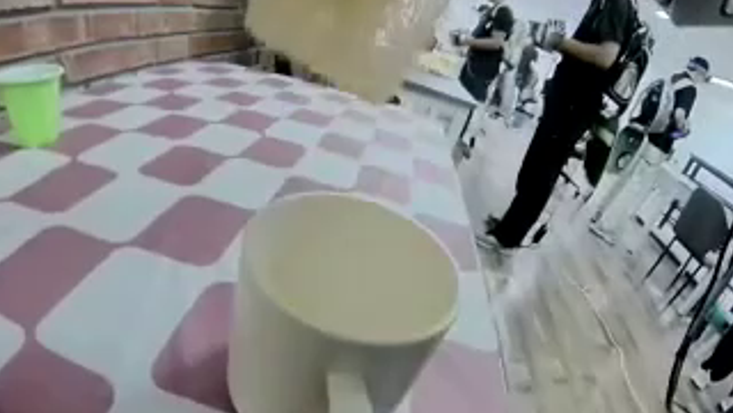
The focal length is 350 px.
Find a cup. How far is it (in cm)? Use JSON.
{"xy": [351, 361], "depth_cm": 12.1}
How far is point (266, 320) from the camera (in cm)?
12.4
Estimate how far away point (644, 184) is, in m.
2.827
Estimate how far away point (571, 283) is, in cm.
194.1
